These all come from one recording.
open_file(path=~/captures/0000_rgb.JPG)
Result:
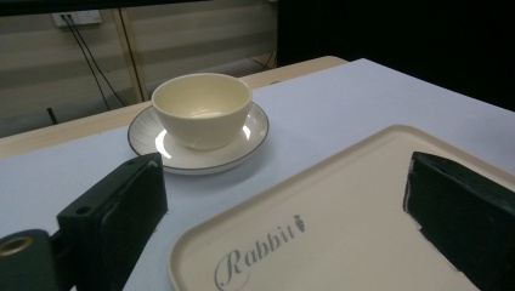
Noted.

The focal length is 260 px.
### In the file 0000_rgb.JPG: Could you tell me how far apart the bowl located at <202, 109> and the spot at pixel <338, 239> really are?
roughly 259 mm

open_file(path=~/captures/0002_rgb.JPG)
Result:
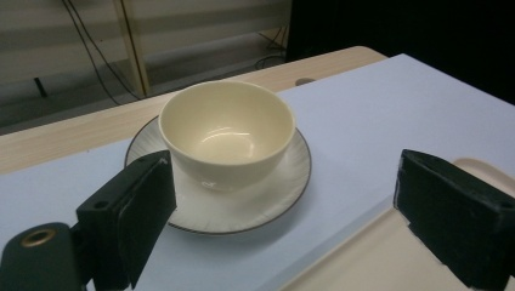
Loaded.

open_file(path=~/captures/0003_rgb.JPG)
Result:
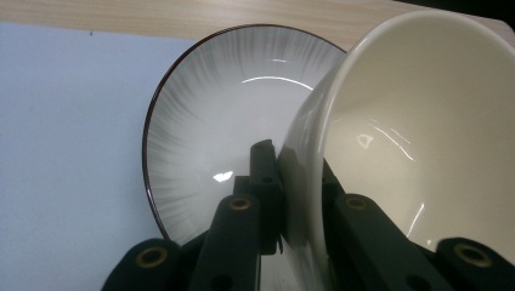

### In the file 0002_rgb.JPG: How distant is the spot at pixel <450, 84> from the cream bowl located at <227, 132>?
roughly 430 mm

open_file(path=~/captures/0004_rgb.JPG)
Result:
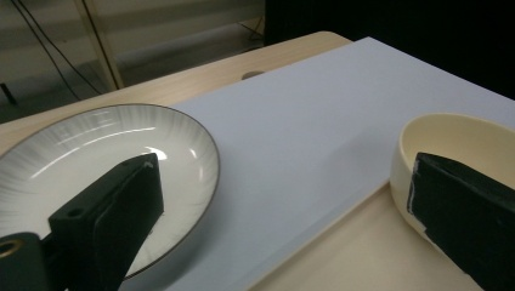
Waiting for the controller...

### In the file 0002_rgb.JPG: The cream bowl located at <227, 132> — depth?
roughly 314 mm

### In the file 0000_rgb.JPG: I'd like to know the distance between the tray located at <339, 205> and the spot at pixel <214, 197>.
roughly 134 mm

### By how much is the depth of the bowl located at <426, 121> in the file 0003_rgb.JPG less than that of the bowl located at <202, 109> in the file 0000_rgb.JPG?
280 mm

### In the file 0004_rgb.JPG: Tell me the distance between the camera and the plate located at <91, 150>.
roughly 251 mm

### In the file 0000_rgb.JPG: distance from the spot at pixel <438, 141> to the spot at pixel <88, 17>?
roughly 1377 mm

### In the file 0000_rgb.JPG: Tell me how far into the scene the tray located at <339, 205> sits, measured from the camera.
roughly 279 mm

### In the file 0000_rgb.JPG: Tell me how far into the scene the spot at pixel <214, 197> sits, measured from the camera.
roughly 287 mm

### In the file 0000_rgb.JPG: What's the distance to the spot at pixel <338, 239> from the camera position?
roughly 247 mm

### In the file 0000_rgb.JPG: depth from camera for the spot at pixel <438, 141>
roughly 364 mm

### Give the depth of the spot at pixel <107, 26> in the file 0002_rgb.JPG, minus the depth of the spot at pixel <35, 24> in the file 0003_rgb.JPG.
993 mm

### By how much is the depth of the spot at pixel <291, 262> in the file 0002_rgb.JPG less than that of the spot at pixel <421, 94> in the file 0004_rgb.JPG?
151 mm

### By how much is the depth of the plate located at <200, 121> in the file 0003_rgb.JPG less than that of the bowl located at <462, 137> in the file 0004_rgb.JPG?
67 mm

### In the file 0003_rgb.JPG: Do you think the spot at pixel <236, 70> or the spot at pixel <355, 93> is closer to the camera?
the spot at pixel <355, 93>

